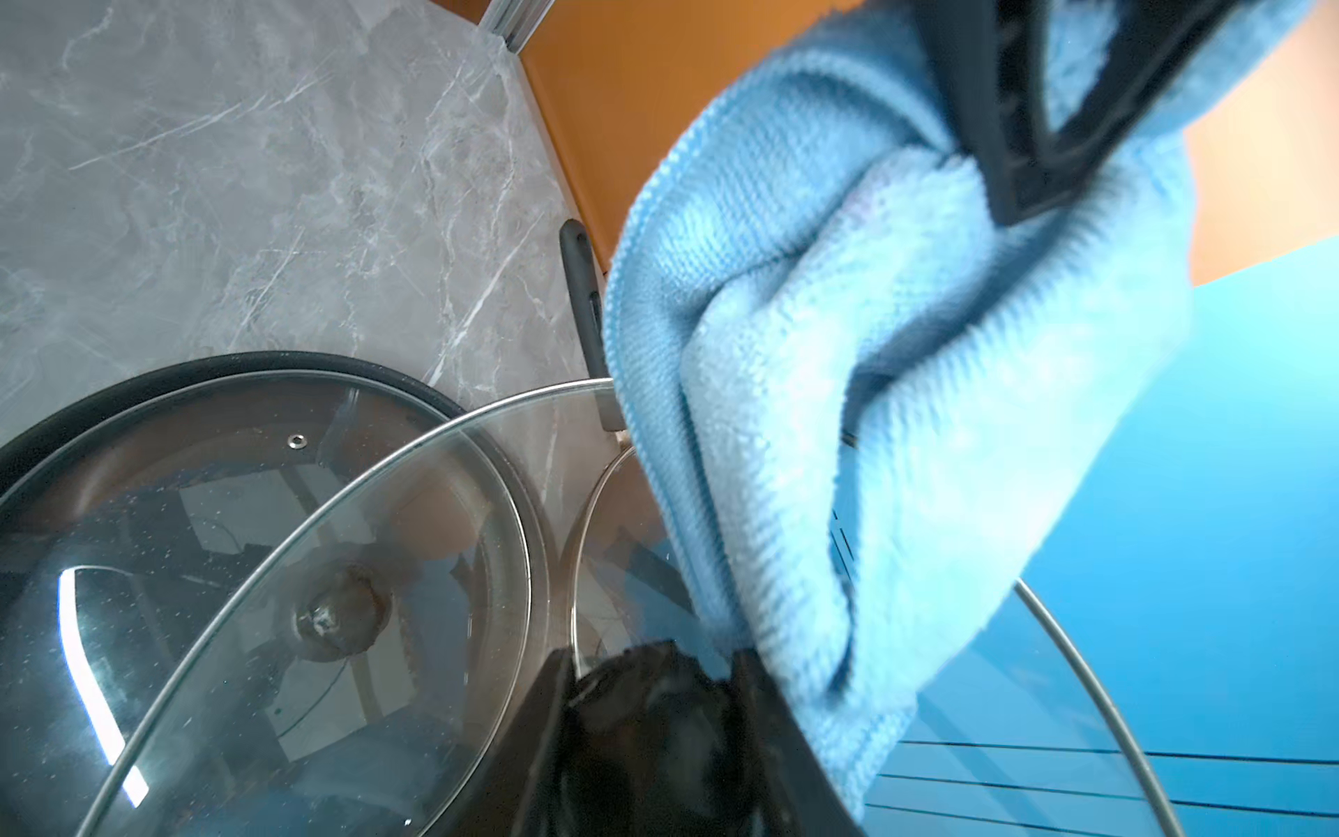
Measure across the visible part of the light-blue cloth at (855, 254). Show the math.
True size ≈ 8.5 cm
Edges: (683, 136), (1111, 429)
Size in the image = √((1111 - 683)² + (429 - 136)²) = 519 px
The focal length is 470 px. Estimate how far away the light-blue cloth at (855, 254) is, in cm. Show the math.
Depth = focal length · true size / size in the image = 470 · 8.5 / 519 = 7.7 cm
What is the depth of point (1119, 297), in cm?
7.3
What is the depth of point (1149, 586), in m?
0.367
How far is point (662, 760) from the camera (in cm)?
7.0
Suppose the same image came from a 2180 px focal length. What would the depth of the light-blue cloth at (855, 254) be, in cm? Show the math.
Depth = focal length · true size / size in the image = 2180 · 8.5 / 519 = 35.7 cm
